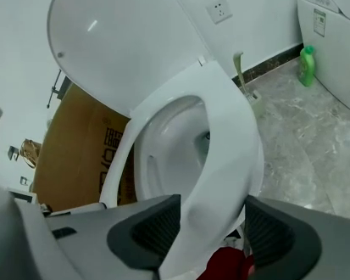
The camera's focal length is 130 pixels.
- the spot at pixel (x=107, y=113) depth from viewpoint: 533 mm.
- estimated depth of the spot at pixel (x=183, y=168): 452 mm.
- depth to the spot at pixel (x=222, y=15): 360 mm.
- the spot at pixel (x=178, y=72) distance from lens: 342 mm.
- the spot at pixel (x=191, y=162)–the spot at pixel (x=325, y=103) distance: 695 mm.
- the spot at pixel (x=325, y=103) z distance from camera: 318 mm.
